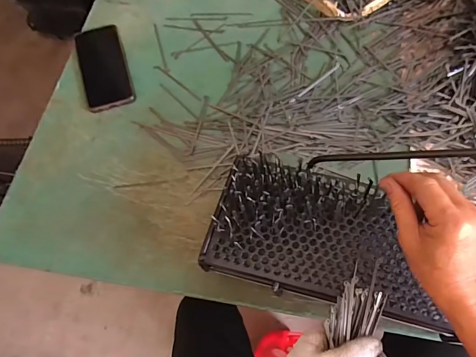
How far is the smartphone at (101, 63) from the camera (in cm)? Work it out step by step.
Edge pixels: (93, 28), (113, 107)
True size parallel to the image plane ≈ 13.5 cm
Apparent size = √((113 − 93)² + (107 − 28)²) = 81 px
Focal length ≈ 350 px
Depth = focal length × true size / apparent size = 350 × 13.5 / 81 = 58.3 cm
